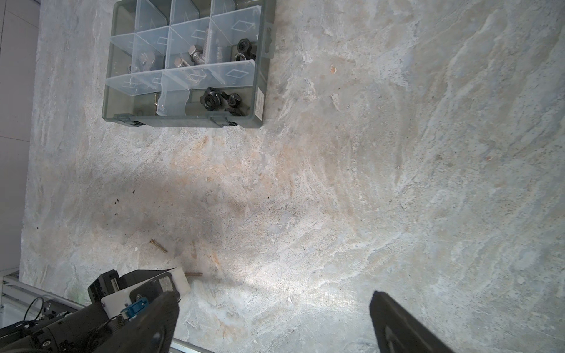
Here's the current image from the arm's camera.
From where the picture was taken, the spot at pixel 305,308 is about 27.1 cm away.
The distance from the camera to the spot at pixel 486,110 is 21.5 cm.
The direct distance between the spot at pixel 305,308 and the spot at pixel 451,274 works out to 17.5 cm.
The range from the camera to the spot at pixel 463,283 is 21.6 cm.
The spot at pixel 392,218 lies at a distance from the spot at pixel 486,110 of about 14.6 cm.
The range from the camera to the spot at pixel 275,19 is 30.2 cm.
